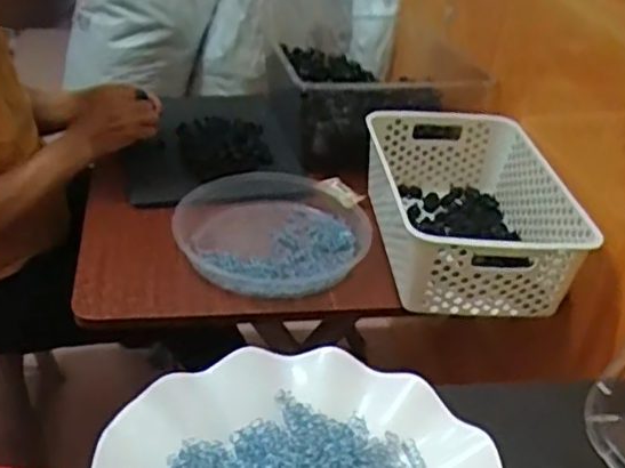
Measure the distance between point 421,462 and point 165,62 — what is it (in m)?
1.606

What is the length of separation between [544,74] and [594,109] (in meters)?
0.089

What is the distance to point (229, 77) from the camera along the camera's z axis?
175.2 centimetres

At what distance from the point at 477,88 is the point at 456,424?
822 millimetres

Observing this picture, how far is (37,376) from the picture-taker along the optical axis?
4.422ft

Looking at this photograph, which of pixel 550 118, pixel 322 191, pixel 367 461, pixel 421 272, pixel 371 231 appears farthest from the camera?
pixel 550 118

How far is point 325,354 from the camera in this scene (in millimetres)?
396

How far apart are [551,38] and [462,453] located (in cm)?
84.1

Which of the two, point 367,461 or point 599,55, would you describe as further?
point 599,55

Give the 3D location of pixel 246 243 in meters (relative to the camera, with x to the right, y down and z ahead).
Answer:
(-0.084, 0.012, 0.899)

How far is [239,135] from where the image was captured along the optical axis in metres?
1.045

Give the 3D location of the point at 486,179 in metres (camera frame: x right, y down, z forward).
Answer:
(0.245, -0.077, 1.017)

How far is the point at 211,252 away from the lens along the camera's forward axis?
857mm

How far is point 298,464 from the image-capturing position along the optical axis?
1.060 ft

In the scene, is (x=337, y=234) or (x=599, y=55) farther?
(x=599, y=55)

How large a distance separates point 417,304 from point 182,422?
0.476 m

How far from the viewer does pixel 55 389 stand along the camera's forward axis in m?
1.383

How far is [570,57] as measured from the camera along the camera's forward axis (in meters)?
1.049

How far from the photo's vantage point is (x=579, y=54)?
104.7 centimetres

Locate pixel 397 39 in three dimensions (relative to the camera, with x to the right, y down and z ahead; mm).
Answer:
(175, -405, 1485)

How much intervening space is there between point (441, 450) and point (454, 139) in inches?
29.30

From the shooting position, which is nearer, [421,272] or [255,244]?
[421,272]

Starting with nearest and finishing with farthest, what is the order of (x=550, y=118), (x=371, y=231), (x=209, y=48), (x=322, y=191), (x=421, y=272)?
(x=421, y=272) < (x=371, y=231) < (x=322, y=191) < (x=550, y=118) < (x=209, y=48)
